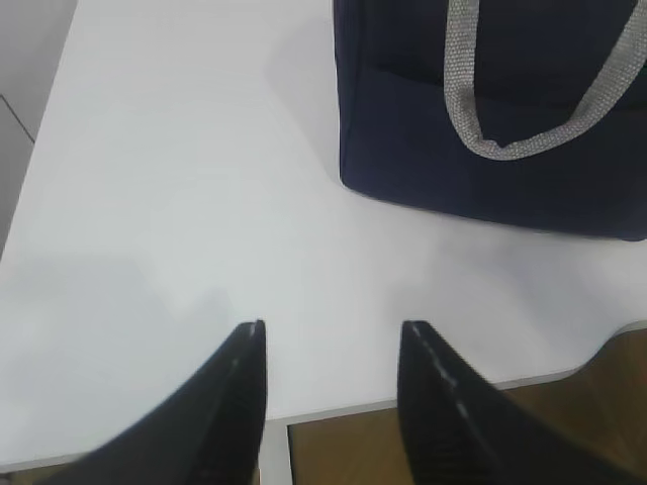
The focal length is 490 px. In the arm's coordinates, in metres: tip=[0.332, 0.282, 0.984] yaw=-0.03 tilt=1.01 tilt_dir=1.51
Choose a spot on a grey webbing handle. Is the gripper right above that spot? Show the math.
Grey webbing handle: pixel (628, 58)
Where the gripper would land: (313, 472)
Gap right in the image ≈ 0.116 m
Gap up in the image ≈ 0.130 m
Image right, in the arm's axes = (cos(yaw), sin(yaw)) = (cos(-0.03), sin(-0.03)) = (1.000, -0.030)
Image up, in the arm's axes = (-sin(yaw), cos(yaw)) = (0.030, 1.000)
Move = gap right * image right + gap up * image up = 0.116 * (1.000, -0.030) + 0.130 * (0.030, 1.000) = (0.120, 0.127) m
New position = tip + move = (0.332, 0.282) + (0.120, 0.127) = (0.452, 0.409) m
Distance to move = sqrt(0.120^2 + 0.127^2) = 0.175 m
Lined up (within 0.02 m)? 0.175 >= 0.02, so no
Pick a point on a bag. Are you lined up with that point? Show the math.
Bag: pixel (549, 157)
Where the gripper would land: (313, 472)
Gap right in the image ≈ 0.107 m
Gap up in the image ≈ 0.127 m
Image right, in the arm's axes = (cos(yaw), sin(yaw)) = (cos(-0.03), sin(-0.03)) = (1.000, -0.030)
Image up, in the arm's axes = (-sin(yaw), cos(yaw)) = (0.030, 1.000)
Move = gap right * image right + gap up * image up = 0.107 * (1.000, -0.030) + 0.127 * (0.030, 1.000) = (0.111, 0.124) m
New position = tip + move = (0.332, 0.282) + (0.111, 0.124) = (0.443, 0.406) m
Distance to move = sqrt(0.111^2 + 0.124^2) = 0.166 m
Lined up (within 0.02 m)? 0.166 >= 0.02, so no
